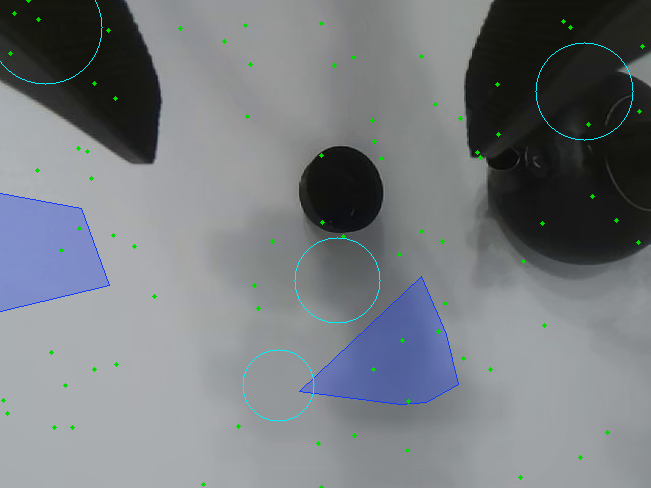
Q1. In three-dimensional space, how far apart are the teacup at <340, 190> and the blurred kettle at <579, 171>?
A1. 15.1 centimeters

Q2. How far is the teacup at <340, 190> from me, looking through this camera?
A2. 32.6 centimeters

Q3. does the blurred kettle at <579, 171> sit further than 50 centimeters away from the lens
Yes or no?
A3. No

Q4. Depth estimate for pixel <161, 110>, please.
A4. 30.3 centimeters

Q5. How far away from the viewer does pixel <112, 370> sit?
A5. 29.1 centimeters

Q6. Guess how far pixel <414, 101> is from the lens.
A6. 36.9 centimeters

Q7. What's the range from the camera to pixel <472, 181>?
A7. 38.7 centimeters

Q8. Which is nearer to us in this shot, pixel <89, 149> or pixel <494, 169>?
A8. Pixel <89, 149>

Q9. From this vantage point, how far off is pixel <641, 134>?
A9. 30.0 centimeters

